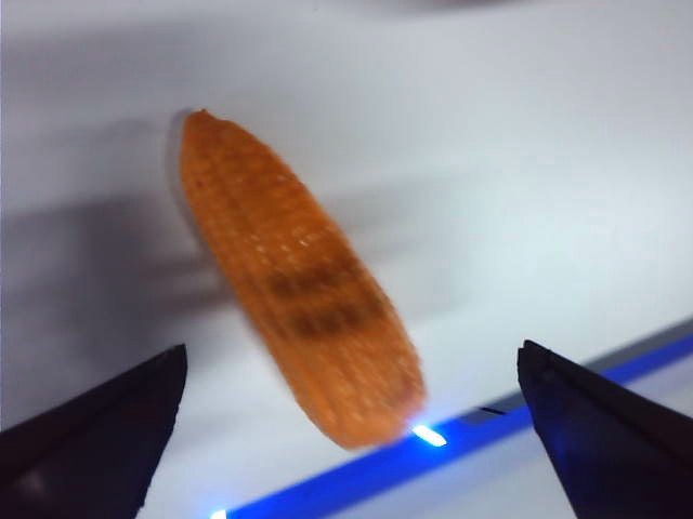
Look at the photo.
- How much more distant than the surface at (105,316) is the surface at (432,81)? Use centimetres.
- 4 cm
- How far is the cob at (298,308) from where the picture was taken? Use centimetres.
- 16 cm
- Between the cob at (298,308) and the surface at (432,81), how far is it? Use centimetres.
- 13 cm
